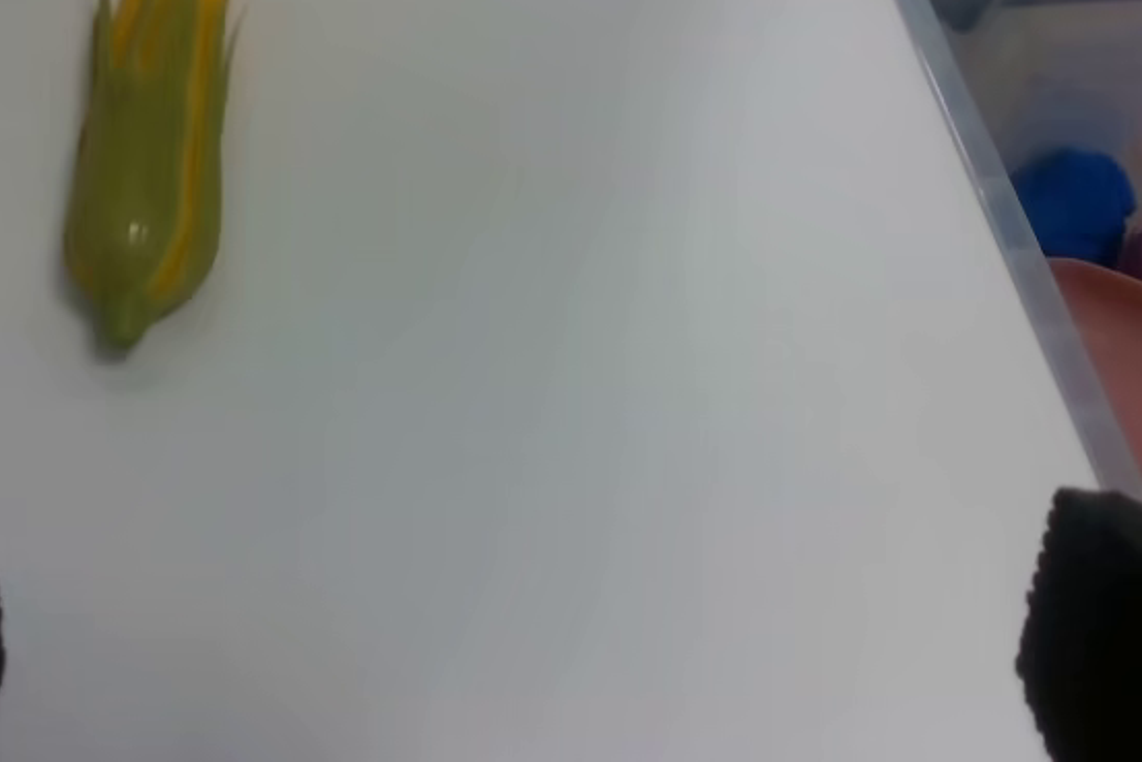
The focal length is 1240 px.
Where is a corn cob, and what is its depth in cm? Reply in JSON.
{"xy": [149, 184], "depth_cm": 41.4}
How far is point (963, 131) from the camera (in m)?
0.493
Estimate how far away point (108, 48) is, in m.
0.452
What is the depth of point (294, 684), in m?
0.363
